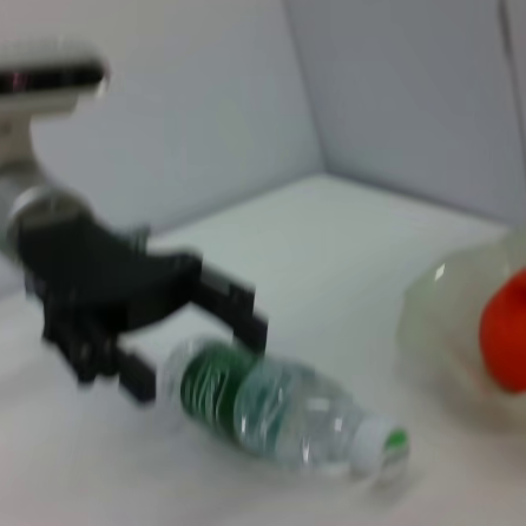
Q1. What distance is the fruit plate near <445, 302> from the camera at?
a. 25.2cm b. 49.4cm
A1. b

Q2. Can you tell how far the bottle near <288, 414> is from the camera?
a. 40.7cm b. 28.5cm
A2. a

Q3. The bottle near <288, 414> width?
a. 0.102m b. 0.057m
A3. b

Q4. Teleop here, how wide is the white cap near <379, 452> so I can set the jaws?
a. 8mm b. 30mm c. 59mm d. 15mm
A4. b

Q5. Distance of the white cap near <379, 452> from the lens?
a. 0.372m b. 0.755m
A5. a

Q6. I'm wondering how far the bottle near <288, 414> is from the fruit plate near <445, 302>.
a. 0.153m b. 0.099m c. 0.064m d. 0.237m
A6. a

